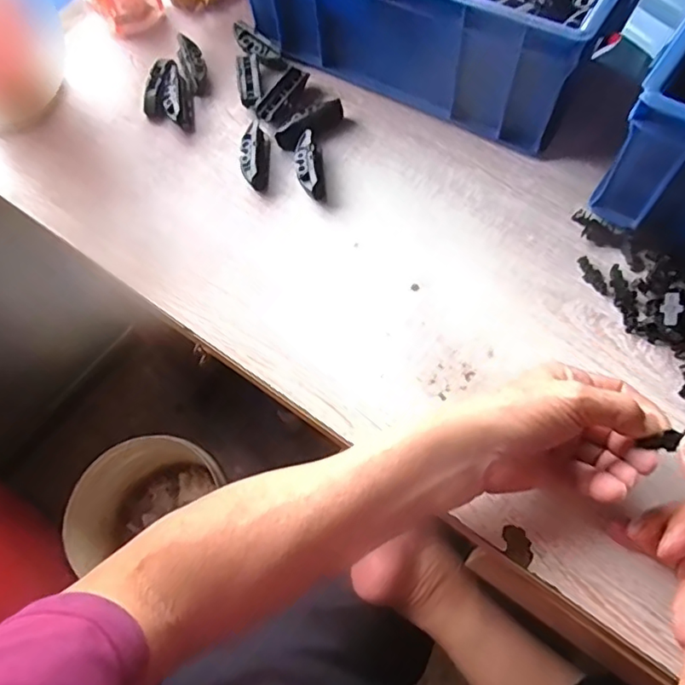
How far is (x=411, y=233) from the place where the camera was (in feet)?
1.59

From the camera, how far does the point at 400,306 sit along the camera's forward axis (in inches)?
17.89

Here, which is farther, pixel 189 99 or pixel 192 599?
pixel 189 99

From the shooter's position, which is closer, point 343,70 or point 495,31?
point 495,31

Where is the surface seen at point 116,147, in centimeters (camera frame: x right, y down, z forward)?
(-22.5, -19.3, 54.9)

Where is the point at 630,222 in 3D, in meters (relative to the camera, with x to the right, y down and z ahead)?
(0.239, -0.099, 0.459)

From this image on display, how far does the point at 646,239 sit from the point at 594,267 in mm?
51

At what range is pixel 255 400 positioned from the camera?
4.157 ft

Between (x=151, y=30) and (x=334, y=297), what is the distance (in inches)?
15.86

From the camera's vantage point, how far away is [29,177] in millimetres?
533

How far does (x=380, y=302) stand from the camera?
456 mm

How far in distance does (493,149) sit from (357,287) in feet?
0.63

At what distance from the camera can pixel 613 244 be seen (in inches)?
18.23

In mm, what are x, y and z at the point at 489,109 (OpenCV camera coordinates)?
(130, -206, 488)

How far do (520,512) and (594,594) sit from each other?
6.5cm

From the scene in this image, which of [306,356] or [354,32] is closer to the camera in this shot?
[306,356]

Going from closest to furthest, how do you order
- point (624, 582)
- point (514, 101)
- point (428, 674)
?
point (624, 582)
point (514, 101)
point (428, 674)

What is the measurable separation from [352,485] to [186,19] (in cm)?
55.8

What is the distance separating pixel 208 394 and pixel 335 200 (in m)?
0.82

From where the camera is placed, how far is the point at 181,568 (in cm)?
32.7

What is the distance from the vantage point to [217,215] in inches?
19.67

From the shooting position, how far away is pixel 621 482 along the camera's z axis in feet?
1.06

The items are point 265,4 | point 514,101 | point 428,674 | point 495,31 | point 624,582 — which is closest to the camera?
point 624,582
